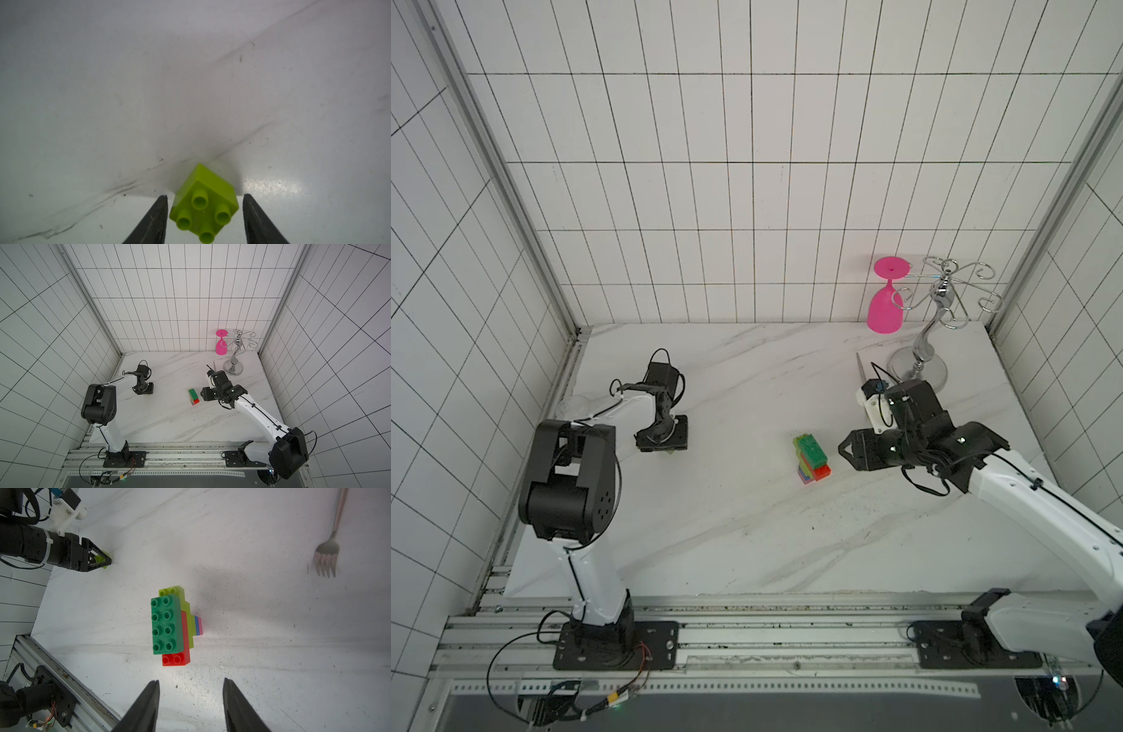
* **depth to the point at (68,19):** 2.8 inches.
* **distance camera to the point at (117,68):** 3.0 inches.
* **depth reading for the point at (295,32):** 2.8 inches.
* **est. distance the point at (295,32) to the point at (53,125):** 5.8 inches.
